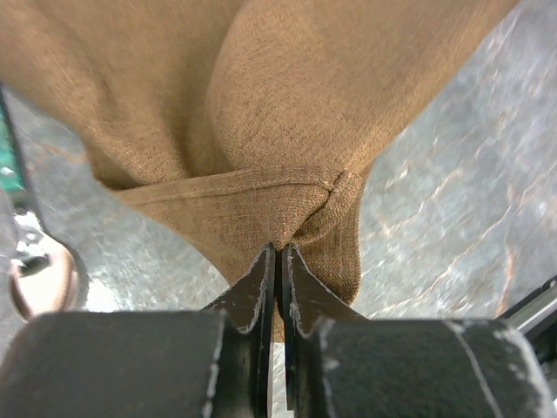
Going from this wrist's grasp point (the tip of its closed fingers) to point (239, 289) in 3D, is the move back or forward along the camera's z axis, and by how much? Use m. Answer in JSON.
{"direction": "back", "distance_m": 0.054}

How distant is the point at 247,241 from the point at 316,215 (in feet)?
0.11

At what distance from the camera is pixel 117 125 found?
0.24 m

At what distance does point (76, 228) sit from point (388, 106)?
23.1cm

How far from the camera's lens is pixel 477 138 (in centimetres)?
37.0

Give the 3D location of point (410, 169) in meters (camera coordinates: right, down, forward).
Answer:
(0.127, -0.041, 0.341)

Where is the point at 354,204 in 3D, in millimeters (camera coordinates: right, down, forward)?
(33, -3, 157)

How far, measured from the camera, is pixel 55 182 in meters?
0.25

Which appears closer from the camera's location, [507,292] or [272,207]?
[272,207]

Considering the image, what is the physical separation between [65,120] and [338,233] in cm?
20.8

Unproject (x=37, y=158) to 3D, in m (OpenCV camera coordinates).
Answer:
(-0.180, -0.038, 0.247)

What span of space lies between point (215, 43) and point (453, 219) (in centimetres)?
28.3

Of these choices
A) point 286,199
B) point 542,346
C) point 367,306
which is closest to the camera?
point 286,199

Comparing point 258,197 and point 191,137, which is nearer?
point 258,197

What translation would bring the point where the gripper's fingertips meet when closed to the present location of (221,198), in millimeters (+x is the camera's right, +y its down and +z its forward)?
(-27, -24, 11)

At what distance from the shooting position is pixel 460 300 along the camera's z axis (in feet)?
1.13

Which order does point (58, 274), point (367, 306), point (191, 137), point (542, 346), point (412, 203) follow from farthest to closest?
point (542, 346) → point (412, 203) → point (367, 306) → point (191, 137) → point (58, 274)

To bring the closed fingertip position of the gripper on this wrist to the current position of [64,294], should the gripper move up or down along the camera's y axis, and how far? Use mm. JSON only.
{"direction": "down", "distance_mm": 37}

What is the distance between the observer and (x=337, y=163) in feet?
0.50

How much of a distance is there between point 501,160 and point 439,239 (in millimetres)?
127

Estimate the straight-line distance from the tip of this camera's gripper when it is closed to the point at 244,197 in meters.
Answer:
0.03

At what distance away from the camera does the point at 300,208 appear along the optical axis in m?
0.15

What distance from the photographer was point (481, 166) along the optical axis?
0.37 m

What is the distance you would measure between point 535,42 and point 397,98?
391 mm

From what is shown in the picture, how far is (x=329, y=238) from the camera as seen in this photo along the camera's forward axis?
6.25 inches

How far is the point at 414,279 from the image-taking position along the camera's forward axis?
330mm

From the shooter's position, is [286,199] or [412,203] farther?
[412,203]
